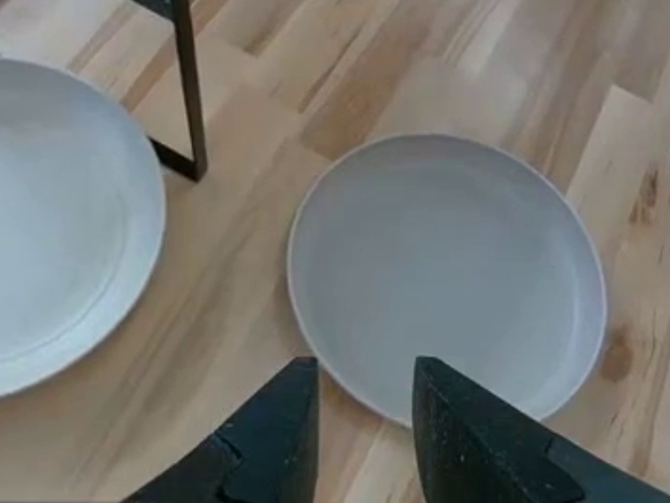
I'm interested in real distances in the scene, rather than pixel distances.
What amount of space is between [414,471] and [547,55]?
1.048ft

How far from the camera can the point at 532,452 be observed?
0.070 m

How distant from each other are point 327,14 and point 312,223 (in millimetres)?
172

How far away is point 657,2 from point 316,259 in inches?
14.64

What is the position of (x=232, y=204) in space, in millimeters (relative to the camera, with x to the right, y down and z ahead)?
(-62, -28, 370)

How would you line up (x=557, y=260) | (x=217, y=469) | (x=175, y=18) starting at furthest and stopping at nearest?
(x=557, y=260) → (x=175, y=18) → (x=217, y=469)

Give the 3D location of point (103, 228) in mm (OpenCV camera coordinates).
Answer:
(-133, -13, 350)

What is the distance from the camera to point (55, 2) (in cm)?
41.1

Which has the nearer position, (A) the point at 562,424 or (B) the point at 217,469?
(B) the point at 217,469

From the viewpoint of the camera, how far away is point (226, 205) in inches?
14.54

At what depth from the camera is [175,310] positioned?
1.106ft

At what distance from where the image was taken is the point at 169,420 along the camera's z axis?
12.29 inches

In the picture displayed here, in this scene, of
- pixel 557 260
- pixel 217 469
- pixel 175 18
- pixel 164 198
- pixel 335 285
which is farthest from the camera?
pixel 557 260

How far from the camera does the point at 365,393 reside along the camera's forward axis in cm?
32.8

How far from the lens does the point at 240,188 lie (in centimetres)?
37.6

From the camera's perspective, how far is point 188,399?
318 millimetres

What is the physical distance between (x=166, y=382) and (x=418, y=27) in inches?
12.13

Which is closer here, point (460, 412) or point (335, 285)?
point (460, 412)

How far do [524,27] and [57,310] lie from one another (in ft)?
1.260

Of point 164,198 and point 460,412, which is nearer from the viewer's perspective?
point 460,412

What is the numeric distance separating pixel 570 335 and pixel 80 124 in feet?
1.036

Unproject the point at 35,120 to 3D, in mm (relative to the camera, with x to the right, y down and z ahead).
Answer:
(-180, -78, 365)

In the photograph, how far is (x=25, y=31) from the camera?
397 mm
